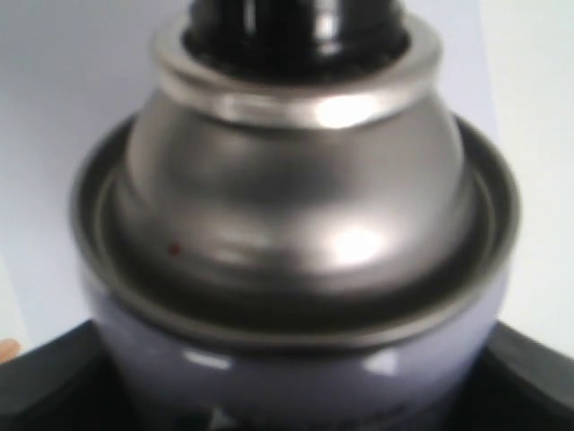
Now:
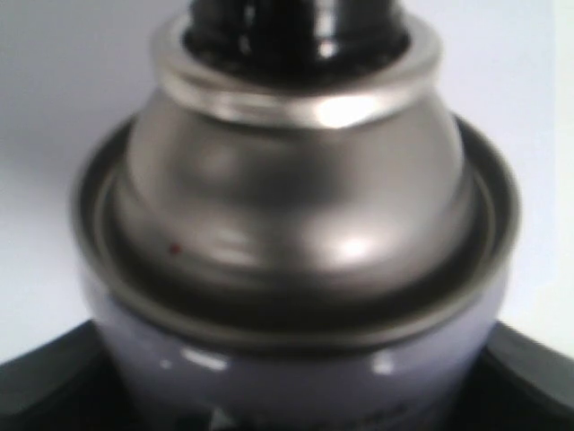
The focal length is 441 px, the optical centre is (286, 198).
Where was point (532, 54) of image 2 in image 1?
[469, 78]
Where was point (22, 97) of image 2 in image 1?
[70, 145]
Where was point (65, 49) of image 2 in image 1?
[101, 107]
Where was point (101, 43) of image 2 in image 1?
[127, 100]
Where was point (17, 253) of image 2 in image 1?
[69, 266]
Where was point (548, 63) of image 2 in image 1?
[484, 84]
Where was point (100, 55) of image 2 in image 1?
[127, 109]
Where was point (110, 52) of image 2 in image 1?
[134, 106]
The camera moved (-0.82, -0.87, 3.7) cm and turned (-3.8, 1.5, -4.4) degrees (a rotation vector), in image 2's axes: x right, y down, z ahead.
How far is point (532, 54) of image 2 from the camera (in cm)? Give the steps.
Same point in image 1: (469, 78)
Lens distortion: small
Without the rotation = (469, 78) rotated by (3.8, -1.5, 4.4) degrees = (469, 62)
Shift in x = 469 - 532 = -63 px
Pixels from centre = 469 - 286 = 183 px
Depth = (focal length × move right - pixels from centre × move ahead) / shift = (441 × (-0.82) - 183 × 3.7) / (-63) = (-361.62 - 677.1) / (-63) = -1038.72 / (-63) = 16.5 cm
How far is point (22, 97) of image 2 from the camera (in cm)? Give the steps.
Same point in image 1: (70, 145)
Lens distortion: small
Without the rotation = (70, 145) rotated by (3.8, -1.5, 4.4) degrees = (59, 97)
Shift in x = 59 - 22 = 37 px
Pixels from centre = 59 - 286 = -227 px
Depth = (focal length × move right - pixels from centre × move ahead) / shift = (441 × (-0.82) - (-227) × 3.7) / 37 = (-361.62 - (-839.9)) / 37 = 478.28 / 37 = 12.9 cm
